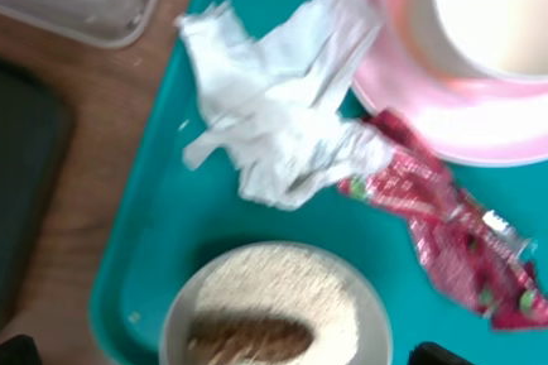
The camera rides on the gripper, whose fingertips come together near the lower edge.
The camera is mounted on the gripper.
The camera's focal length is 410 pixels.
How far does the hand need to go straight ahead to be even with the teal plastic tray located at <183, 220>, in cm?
About 15.5 cm, forward only.
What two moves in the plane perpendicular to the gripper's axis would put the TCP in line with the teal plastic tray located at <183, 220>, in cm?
It's 2.5 cm left and 4.3 cm down.
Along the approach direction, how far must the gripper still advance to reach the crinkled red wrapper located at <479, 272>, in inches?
About 4.5 in, forward only.
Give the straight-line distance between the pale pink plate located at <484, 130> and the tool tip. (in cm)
20.9 cm.
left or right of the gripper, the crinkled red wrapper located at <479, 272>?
Right!
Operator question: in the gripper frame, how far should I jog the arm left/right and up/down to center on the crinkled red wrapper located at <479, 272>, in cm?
Go 13.7 cm right and 5.3 cm down.
